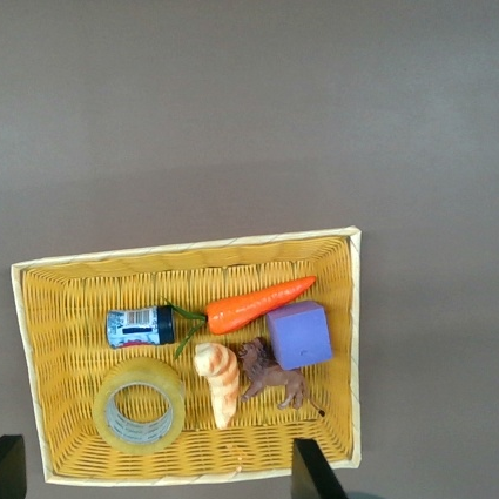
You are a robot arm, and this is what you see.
- To help someone find the toy carrot, should I tell them to look left of the tape in the image?
- No
- Knock the toy carrot into the tape: which way does the tape go on camera, left or right?
- Left
- To centre the yellow woven tray at pixel 66,294 in the photo, should the camera be panned right or left?
- Left
- Which way does the yellow woven tray at pixel 66,294 travel if it's shoved inward, toward the photo's middle, right or left?
- Right
